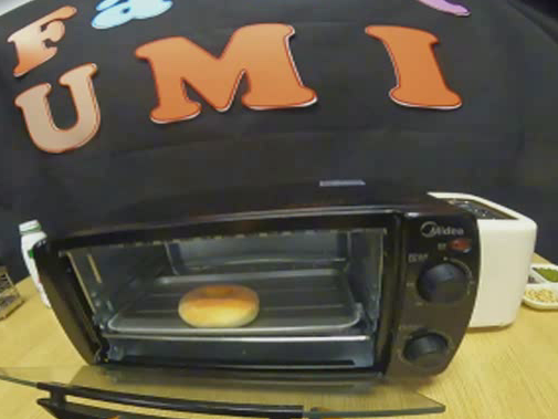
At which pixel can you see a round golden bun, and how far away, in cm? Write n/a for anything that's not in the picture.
<218, 305>, 29.8 cm
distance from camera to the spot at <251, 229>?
approx. 25.9 cm
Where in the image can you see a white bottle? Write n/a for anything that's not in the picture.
<33, 249>
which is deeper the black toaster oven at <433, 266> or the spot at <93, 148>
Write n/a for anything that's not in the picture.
the spot at <93, 148>
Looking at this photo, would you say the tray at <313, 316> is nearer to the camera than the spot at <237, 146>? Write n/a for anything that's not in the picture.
yes
